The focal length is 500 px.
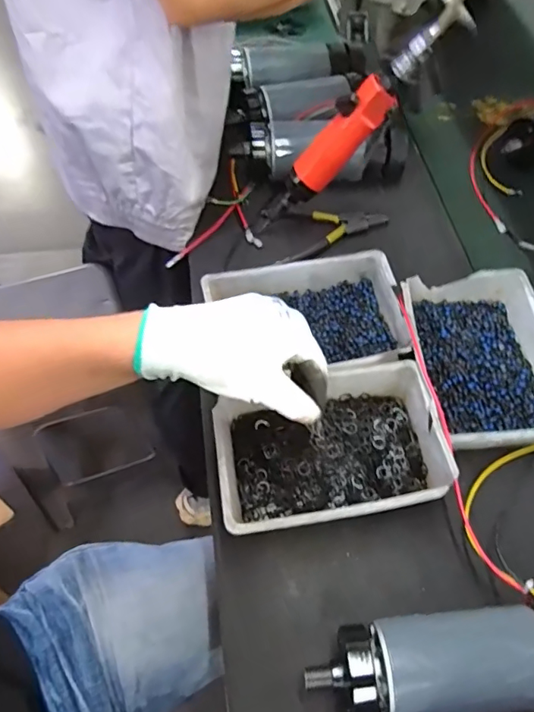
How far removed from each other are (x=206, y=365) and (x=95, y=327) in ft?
0.282

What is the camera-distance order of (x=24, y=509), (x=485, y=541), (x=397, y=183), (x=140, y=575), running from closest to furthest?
(x=485, y=541) < (x=140, y=575) < (x=397, y=183) < (x=24, y=509)

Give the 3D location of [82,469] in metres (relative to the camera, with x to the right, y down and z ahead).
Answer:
(-0.490, 0.314, 1.337)

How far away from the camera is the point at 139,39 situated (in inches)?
21.64

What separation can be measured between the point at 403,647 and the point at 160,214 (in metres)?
0.539

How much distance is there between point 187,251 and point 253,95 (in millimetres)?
263

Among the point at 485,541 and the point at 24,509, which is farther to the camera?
the point at 24,509

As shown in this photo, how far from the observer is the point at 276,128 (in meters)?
0.697

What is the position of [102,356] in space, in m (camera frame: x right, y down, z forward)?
(-0.116, 0.004, 0.364)

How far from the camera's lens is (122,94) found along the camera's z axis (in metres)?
0.570

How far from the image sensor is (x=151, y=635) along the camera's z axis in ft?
1.683

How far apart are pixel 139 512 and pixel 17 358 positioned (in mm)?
1005

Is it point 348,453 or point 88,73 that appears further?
point 88,73

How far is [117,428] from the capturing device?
1.361m

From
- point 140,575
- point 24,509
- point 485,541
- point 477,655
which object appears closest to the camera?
point 477,655

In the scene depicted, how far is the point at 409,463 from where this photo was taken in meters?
0.471

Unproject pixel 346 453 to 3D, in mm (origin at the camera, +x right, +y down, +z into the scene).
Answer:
(76, 97, 468)

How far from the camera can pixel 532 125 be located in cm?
74.5

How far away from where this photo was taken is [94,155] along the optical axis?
60.9cm

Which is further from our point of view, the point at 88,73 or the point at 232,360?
the point at 88,73

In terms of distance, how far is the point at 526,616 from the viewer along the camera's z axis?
1.111 feet

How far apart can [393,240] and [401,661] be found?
59.3 cm

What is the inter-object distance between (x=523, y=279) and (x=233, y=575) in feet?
1.444
